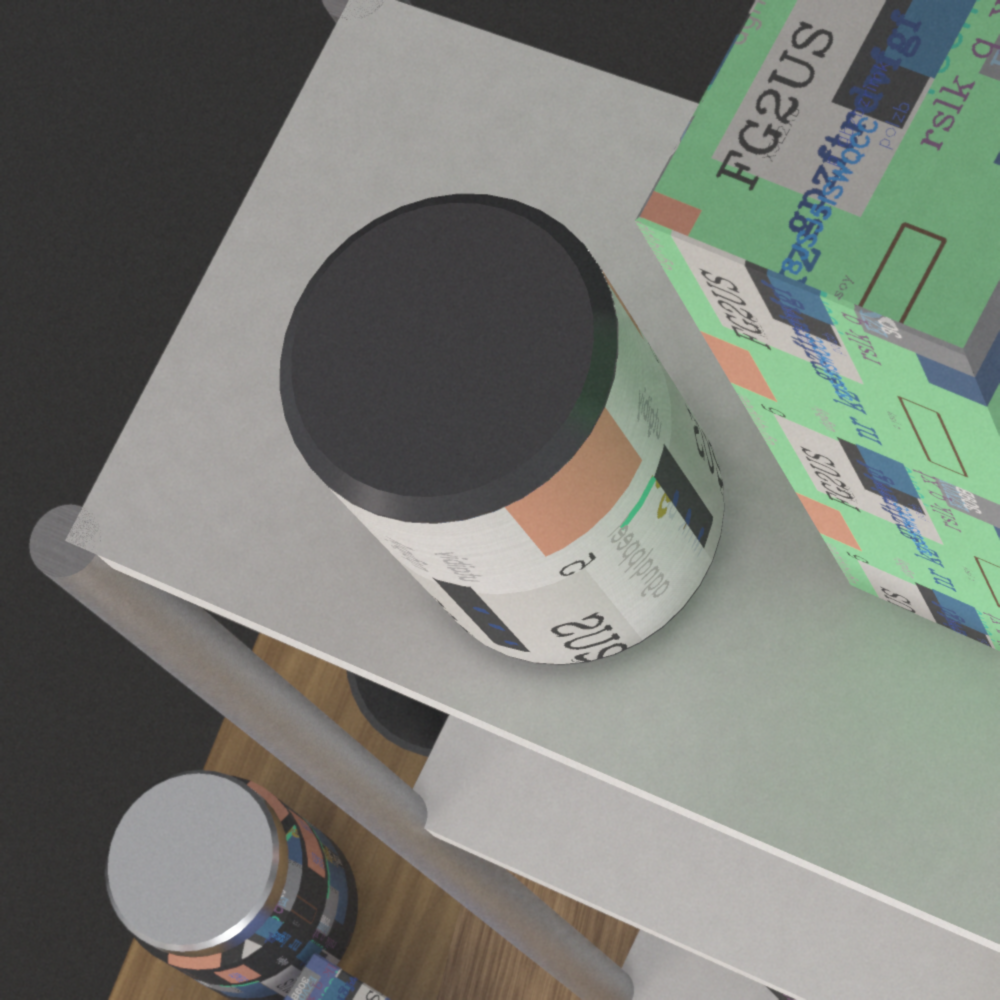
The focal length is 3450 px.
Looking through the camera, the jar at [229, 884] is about 132 cm away.
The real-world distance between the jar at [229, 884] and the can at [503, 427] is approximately 64 cm.
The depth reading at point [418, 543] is 73 cm.
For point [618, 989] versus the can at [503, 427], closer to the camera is the can at [503, 427].
